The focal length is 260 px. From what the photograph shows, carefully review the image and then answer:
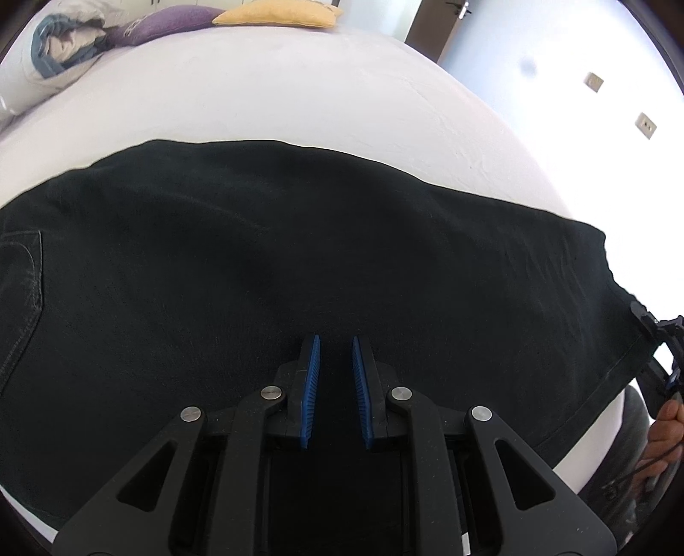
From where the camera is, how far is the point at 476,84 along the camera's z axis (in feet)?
4.21

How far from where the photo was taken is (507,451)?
59 millimetres
